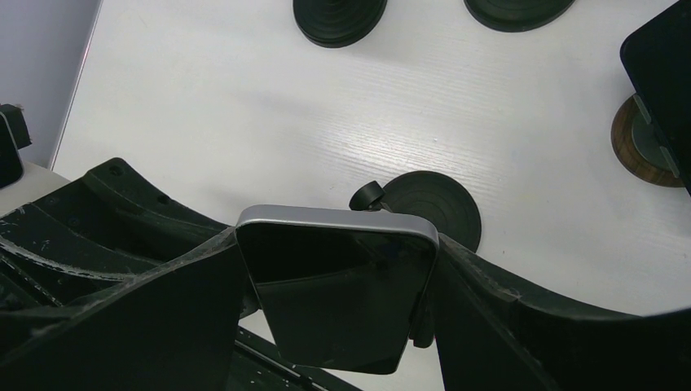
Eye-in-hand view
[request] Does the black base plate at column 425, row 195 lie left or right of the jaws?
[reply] Right
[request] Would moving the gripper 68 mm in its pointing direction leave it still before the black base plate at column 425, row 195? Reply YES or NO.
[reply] YES
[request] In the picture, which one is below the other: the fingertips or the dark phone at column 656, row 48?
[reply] The fingertips
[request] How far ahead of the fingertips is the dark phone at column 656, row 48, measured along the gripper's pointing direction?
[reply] Around 6.1 in
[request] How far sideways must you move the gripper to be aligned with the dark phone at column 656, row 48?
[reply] 8.8 in right
